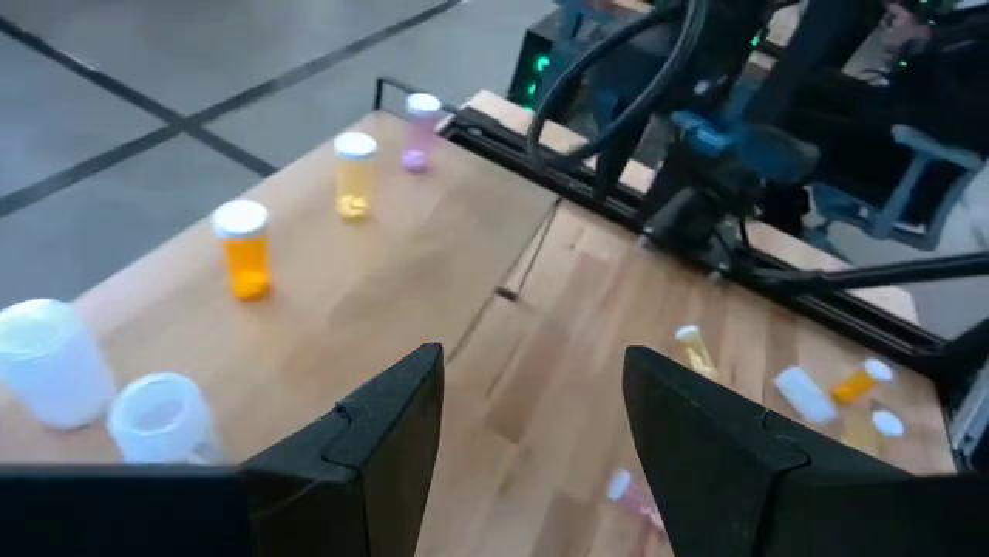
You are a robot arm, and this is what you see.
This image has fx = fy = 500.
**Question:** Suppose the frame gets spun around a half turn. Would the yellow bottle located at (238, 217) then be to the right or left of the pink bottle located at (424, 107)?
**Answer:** right

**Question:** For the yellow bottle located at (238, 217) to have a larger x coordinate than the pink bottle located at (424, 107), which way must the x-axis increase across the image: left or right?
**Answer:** left

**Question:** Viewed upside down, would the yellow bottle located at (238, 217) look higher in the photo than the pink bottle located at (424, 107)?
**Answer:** yes

